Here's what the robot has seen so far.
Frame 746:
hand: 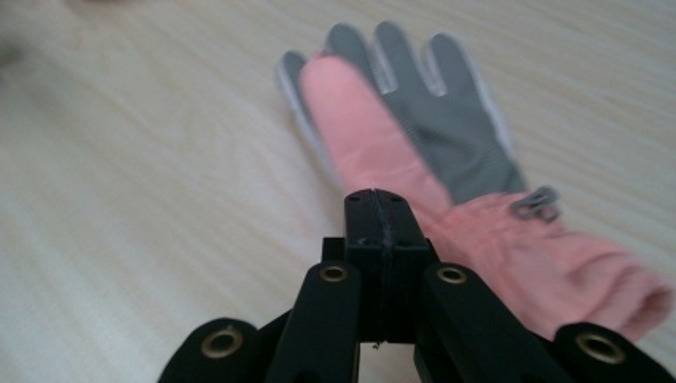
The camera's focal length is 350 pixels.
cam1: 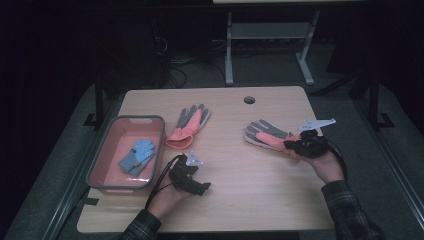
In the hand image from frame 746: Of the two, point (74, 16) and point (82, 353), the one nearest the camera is point (82, 353).
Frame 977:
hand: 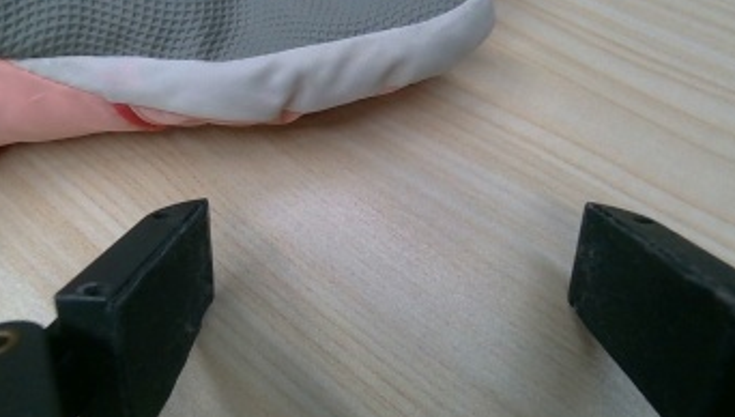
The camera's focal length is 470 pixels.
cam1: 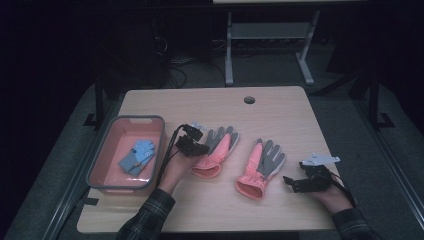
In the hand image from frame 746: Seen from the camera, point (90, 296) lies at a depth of eighteen centimetres.
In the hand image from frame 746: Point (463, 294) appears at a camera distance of seven centimetres.
